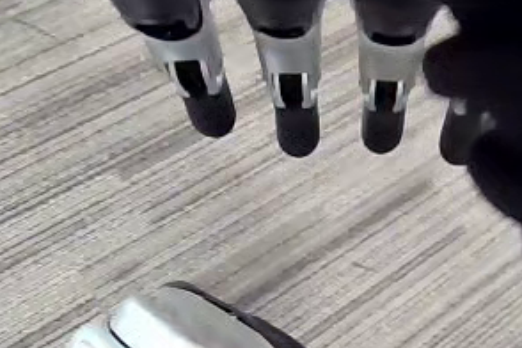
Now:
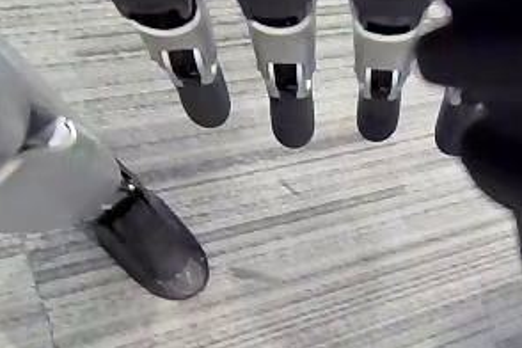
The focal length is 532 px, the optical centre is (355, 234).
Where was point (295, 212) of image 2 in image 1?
[375, 285]
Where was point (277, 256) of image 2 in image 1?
[374, 331]
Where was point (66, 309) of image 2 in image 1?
out of view
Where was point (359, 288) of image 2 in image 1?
[458, 335]
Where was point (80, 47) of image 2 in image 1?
[149, 214]
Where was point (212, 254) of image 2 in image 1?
out of view
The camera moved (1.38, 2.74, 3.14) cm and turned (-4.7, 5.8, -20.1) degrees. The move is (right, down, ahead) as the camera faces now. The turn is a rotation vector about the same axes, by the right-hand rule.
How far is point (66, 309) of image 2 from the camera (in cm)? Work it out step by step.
In image 1: out of view, so can't triangulate
Depth by eye ≈ 47.9 cm
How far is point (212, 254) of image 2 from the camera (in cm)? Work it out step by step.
In image 1: out of view, so can't triangulate
Depth by eye ≈ 52.4 cm
